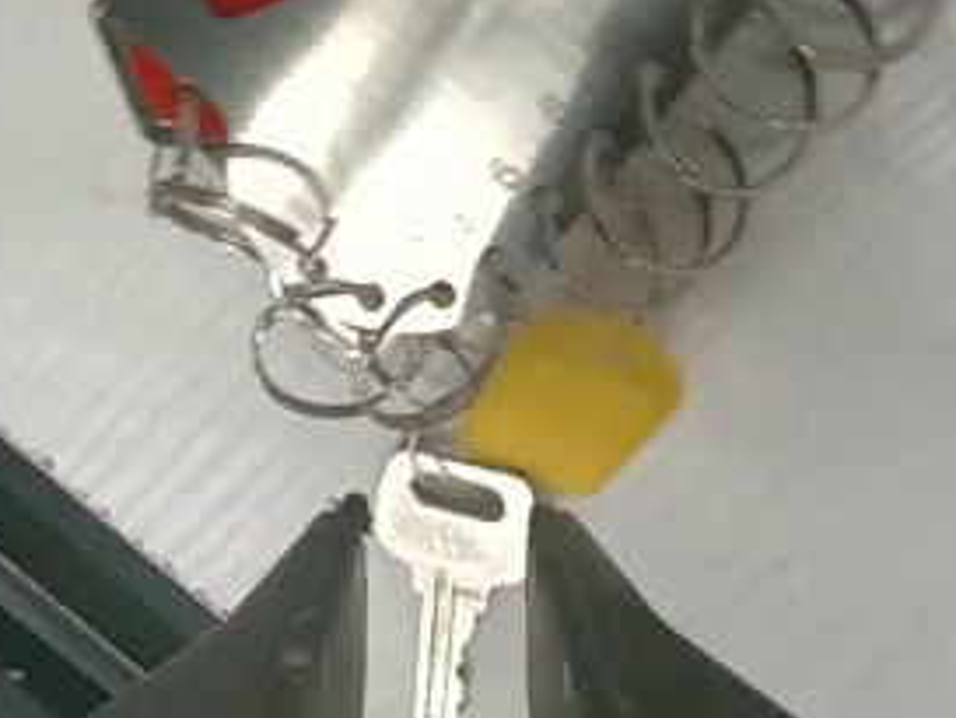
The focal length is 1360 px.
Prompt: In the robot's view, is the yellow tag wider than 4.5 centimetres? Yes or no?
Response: no

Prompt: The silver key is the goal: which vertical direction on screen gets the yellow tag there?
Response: down

